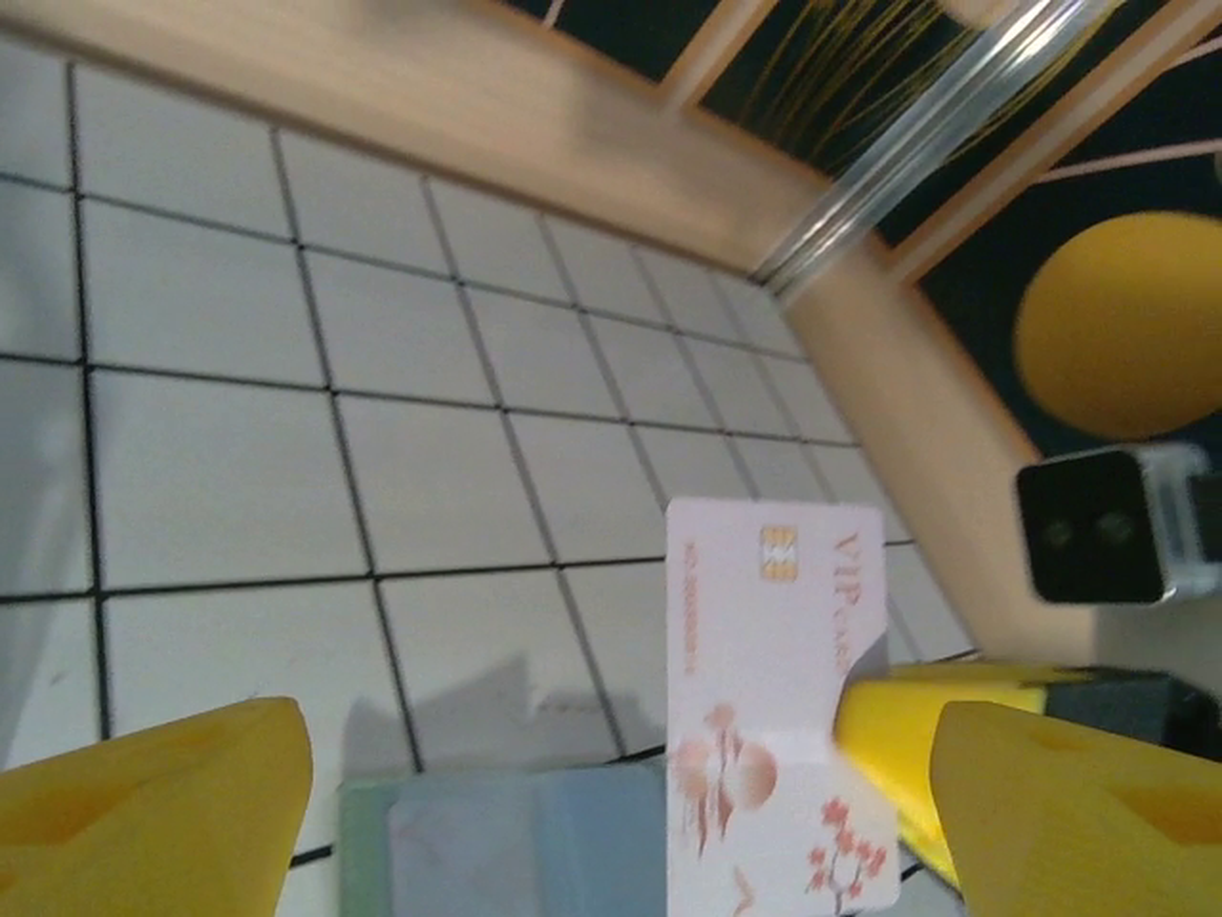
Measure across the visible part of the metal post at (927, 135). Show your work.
True size ~ 5.9 cm
Endpoints: (905, 112), (949, 157)
Apparent size = sqrt((949 - 905)**2 + (157 - 112)**2) = 63 px
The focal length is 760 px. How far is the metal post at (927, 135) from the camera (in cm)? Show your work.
Depth = focal length * true size / apparent size = 760 * 5.9 / 63 = 71.2 cm
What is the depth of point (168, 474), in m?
0.293
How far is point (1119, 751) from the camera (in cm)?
7.7
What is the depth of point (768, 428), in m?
0.611
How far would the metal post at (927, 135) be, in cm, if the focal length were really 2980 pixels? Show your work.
Depth = focal length * true size / apparent size = 2980 * 5.9 / 63 = 279.1 cm
